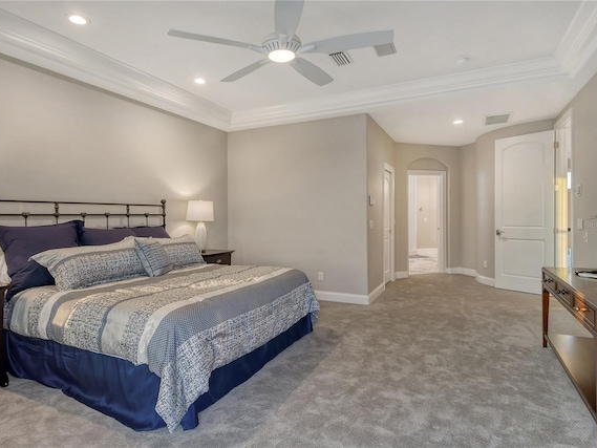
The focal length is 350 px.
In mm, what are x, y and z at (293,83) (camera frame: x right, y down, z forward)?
(-66, -1637, 4071)

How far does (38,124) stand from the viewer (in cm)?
308

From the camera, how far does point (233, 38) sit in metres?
3.08

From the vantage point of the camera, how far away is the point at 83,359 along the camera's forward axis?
2.18 m

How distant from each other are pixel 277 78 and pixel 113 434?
11.6 ft

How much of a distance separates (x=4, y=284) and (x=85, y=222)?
3.89 ft

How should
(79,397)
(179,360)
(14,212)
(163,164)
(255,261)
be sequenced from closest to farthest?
1. (179,360)
2. (79,397)
3. (14,212)
4. (163,164)
5. (255,261)

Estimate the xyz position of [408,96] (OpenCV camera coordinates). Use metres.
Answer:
(1.30, -1.52, 4.20)

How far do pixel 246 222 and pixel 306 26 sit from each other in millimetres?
3169

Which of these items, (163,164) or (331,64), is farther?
(163,164)

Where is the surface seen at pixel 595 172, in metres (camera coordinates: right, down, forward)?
(2.77, -0.48, 3.36)

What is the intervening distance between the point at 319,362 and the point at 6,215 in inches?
114

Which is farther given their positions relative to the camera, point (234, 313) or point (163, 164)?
point (163, 164)

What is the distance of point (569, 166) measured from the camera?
4852 millimetres

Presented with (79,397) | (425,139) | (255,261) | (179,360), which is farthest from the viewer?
(425,139)

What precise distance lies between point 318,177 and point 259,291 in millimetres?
2603

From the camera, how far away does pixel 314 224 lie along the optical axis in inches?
197

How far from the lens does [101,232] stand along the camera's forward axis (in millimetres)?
3299

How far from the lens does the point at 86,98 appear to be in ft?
11.4

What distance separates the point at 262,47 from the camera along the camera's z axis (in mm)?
2457

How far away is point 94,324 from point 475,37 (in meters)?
3.71

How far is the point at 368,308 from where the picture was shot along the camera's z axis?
448cm
